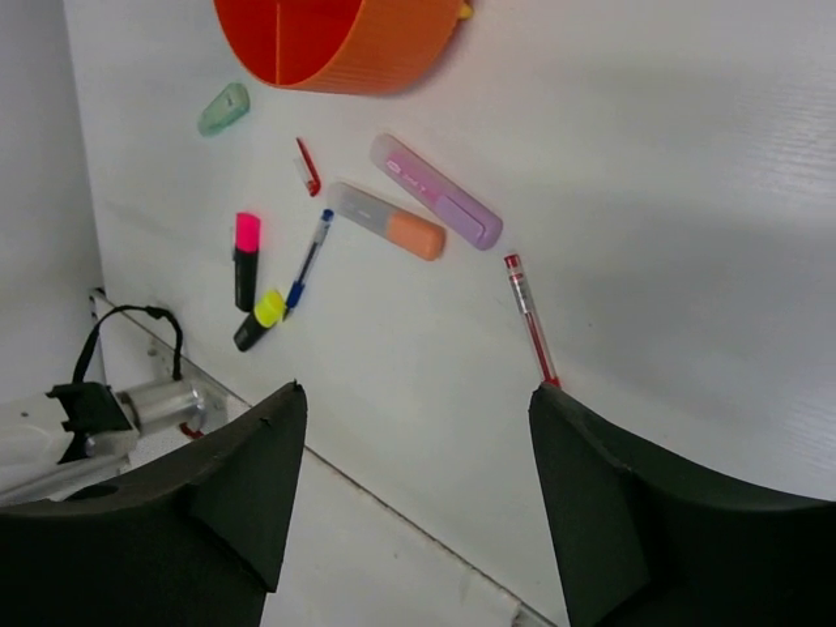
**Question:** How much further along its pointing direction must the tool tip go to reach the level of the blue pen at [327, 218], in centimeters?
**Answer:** 26.8 centimeters.

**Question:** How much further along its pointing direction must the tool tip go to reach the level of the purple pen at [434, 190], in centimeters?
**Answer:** 21.1 centimeters.

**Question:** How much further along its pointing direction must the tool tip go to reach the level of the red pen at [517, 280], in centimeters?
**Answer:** 15.3 centimeters.

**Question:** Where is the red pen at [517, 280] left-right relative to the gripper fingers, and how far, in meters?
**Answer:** Right: 0.062 meters.

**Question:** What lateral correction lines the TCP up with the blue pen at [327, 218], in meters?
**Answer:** Left: 0.079 meters.

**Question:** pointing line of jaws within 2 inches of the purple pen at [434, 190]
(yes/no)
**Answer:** No.

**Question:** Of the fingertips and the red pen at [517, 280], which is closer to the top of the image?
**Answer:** The red pen at [517, 280].

